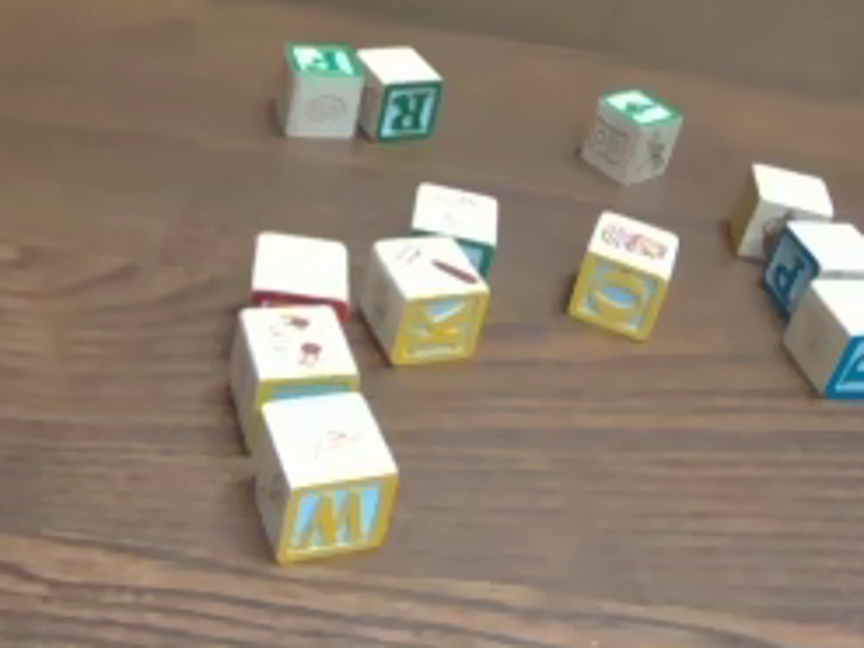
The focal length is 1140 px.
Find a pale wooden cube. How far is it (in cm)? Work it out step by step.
Location: (327, 478)
Edge pixels: (317, 396), (334, 556)
Apparent span = √((334 − 317)² + (556 − 396)²) = 161 px
Real span ≈ 4.2 cm
Distance from the camera = focal length × real span / apparent span = 1140 × 4.2 / 161 = 29.7 cm
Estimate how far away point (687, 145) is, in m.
0.553
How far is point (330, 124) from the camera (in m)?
0.491
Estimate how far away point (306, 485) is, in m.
0.287
